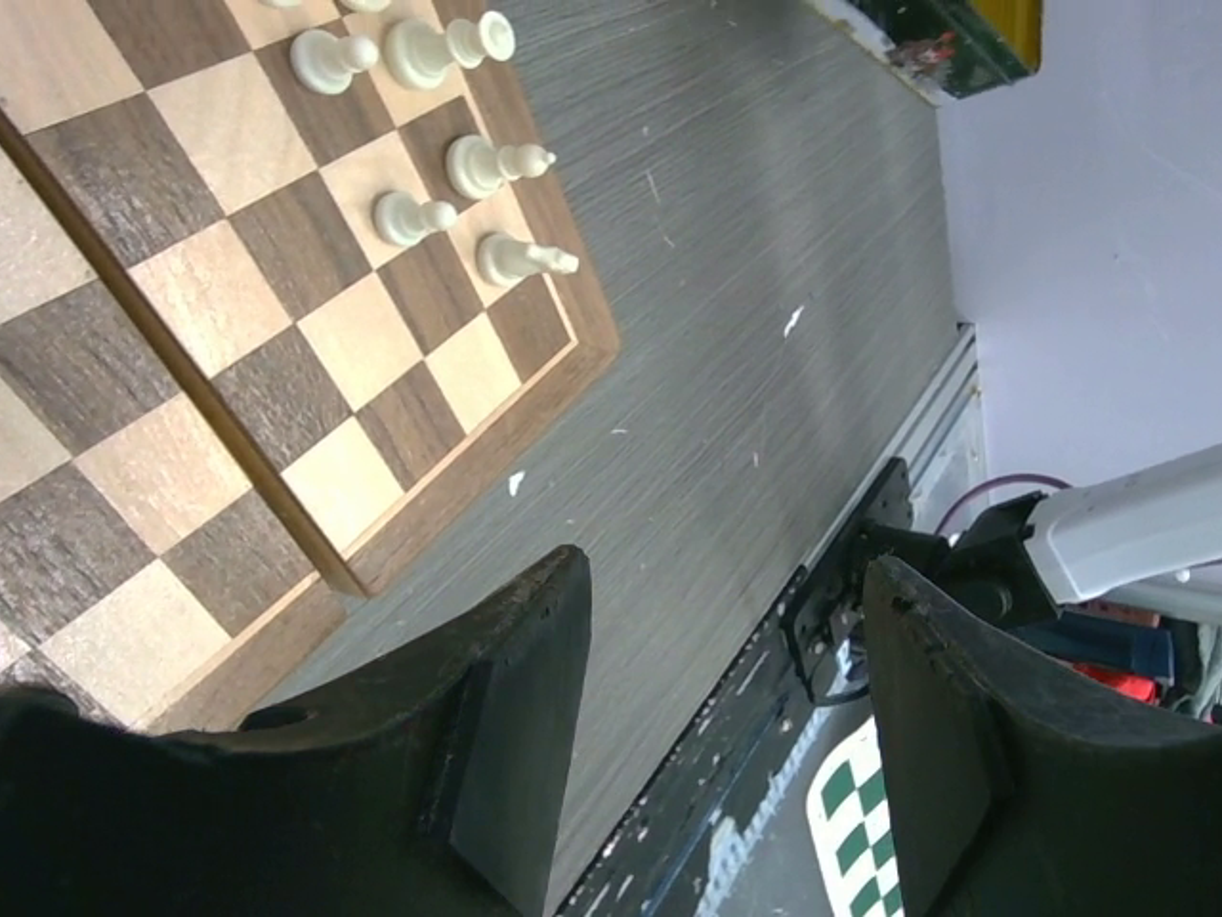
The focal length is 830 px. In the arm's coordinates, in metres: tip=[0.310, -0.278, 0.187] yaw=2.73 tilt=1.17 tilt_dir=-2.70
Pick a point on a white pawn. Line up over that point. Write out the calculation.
White pawn: pixel (329, 58)
Going straight down, the gripper lands at: (290, 498)
Error right in the picture ≈ 0.014 m
Error up in the picture ≈ 0.120 m
Picture right, in the arm's axes = (cos(yaw), sin(yaw)) = (cos(2.73), sin(2.73)) = (-0.916, 0.400)
Picture up, in the arm's axes = (-sin(yaw), cos(yaw)) = (-0.400, -0.916)
Move = error right × picture right + error up × picture up = 0.014 × (-0.916, 0.400) + 0.120 × (-0.400, -0.916) = (-0.061, -0.104) m
Goal = tip + move = (0.310, -0.278) + (-0.061, -0.104) = (0.249, -0.382) m
Length of the move = √((-0.061)² + (-0.104)²) = 0.121 m
Lined up before moving (within 0.02 m)? 0.121 ≥ 0.02, so no
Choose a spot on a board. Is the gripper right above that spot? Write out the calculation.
Board: pixel (109, 539)
Going straight down, the gripper lands at: (290, 498)
Error right in the picture ≈ -0.043 m
Error up in the picture ≈ -0.004 m
Picture right, in the arm's axes = (cos(yaw), sin(yaw)) = (cos(2.73), sin(2.73)) = (-0.916, 0.400)
Picture up, in the arm's axes = (-sin(yaw), cos(yaw)) = (-0.400, -0.916)
Move = error right × picture right + error up × picture up = -0.043 × (-0.916, 0.400) + (-0.004) × (-0.400, -0.916) = (0.041, -0.014) m
Goal = tip + move = (0.310, -0.278) + (0.041, -0.014) = (0.351, -0.292) m
Length of the move = √(0.041² + (-0.014)²) = 0.043 m
Lined up (within 0.02 m)? 0.043 ≥ 0.02, so no
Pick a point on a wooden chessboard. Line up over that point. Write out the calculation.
Wooden chessboard: pixel (375, 371)
Going straight down, the gripper lands at: (290, 498)
Error right in the picture ≈ 0.026 m
Error up in the picture ≈ 0.035 m
Picture right, in the arm's axes = (cos(yaw), sin(yaw)) = (cos(2.73), sin(2.73)) = (-0.916, 0.400)
Picture up, in the arm's axes = (-sin(yaw), cos(yaw)) = (-0.400, -0.916)
Move = error right × picture right + error up × picture up = 0.026 × (-0.916, 0.400) + 0.035 × (-0.400, -0.916) = (-0.038, -0.022) m
Goal = tip + move = (0.310, -0.278) + (-0.038, -0.022) = (0.272, -0.300) m
Length of the move = √((-0.038)² + (-0.022)²) = 0.044 m
Lined up before moving (within 0.02 m)? 0.044 ≥ 0.02, so no
